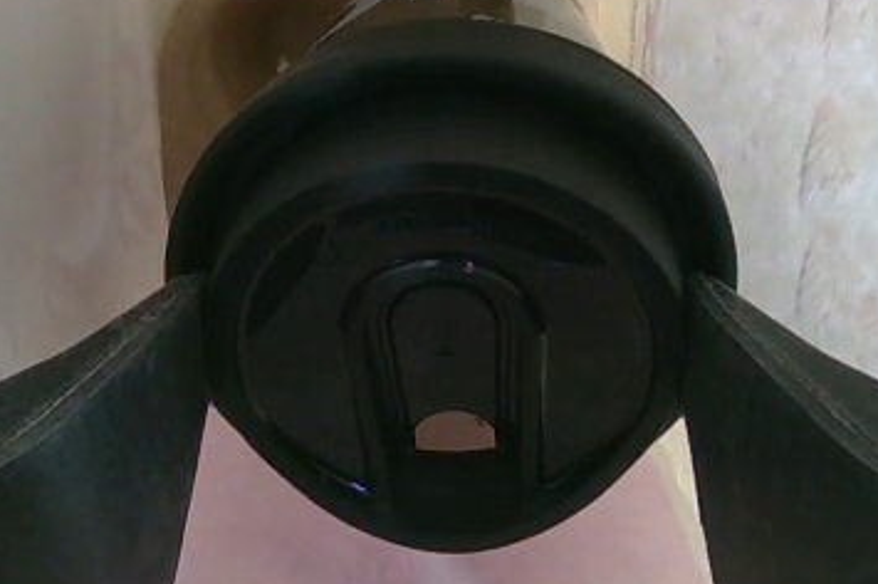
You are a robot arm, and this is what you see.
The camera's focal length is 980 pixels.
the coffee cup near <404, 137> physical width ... 0.078 metres.
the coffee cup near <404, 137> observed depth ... 0.128 metres.
